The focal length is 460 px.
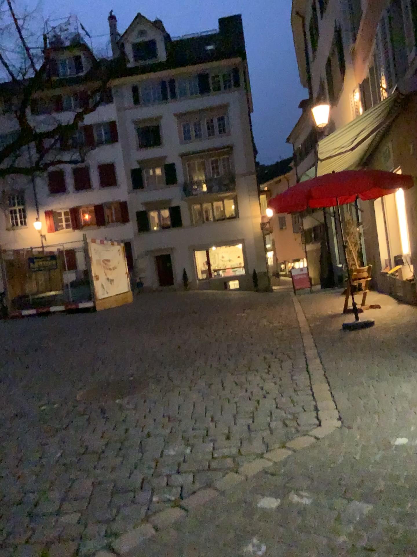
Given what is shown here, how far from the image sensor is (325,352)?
4844mm

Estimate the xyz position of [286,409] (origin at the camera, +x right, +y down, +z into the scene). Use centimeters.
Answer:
(61, 104, 354)

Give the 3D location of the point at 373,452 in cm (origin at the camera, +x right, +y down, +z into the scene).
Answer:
(94, 102, 261)

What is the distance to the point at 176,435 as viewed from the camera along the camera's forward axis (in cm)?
332

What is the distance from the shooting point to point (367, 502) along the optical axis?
2.14 metres

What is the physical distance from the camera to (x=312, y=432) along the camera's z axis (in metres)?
3.02

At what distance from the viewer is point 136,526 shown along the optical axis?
7.45 ft

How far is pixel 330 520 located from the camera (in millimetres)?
2057

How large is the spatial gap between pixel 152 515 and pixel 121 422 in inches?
56.6

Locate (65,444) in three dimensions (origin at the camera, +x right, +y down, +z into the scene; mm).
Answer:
(-1056, 1270, 3424)

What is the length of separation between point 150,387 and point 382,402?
2.24 meters

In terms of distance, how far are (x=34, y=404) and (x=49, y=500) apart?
1.91 m

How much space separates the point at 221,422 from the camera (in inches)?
136

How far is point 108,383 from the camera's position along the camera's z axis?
16.0ft

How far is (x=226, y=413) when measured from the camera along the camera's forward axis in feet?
11.9
